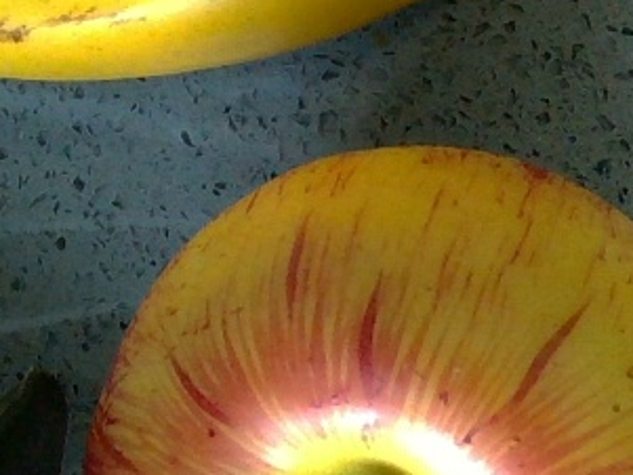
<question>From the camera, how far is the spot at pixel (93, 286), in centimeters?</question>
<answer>Approximately 15.4 cm.</answer>
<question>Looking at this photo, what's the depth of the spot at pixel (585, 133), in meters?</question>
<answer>Approximately 0.128 m.</answer>
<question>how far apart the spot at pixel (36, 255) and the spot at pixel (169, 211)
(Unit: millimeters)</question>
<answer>Approximately 29 mm.</answer>
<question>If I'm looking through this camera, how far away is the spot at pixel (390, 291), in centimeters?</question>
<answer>Approximately 7.2 cm.</answer>
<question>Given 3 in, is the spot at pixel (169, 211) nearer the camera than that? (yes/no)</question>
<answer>No.</answer>
